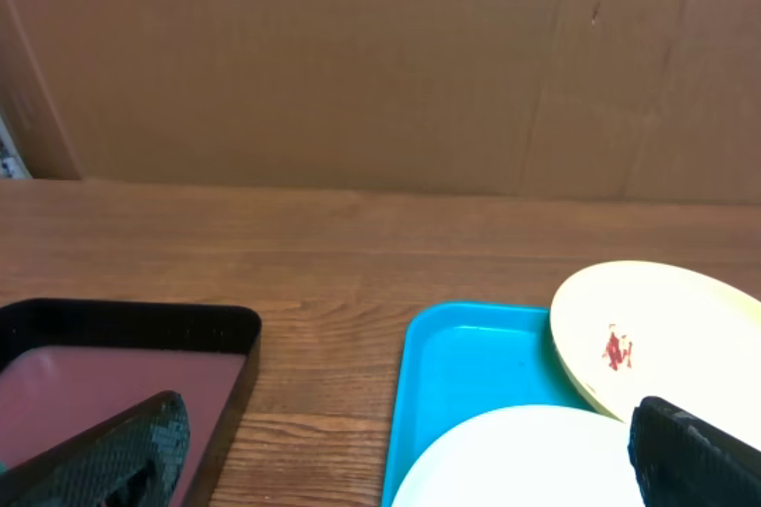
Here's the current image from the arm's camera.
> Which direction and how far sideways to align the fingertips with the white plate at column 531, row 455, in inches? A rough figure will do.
right by 3
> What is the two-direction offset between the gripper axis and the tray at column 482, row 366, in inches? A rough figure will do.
right by 2, then down by 6
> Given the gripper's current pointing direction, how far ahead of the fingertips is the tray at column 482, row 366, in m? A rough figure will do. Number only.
0.20
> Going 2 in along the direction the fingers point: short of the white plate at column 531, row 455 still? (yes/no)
yes
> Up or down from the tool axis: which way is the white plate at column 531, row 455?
down
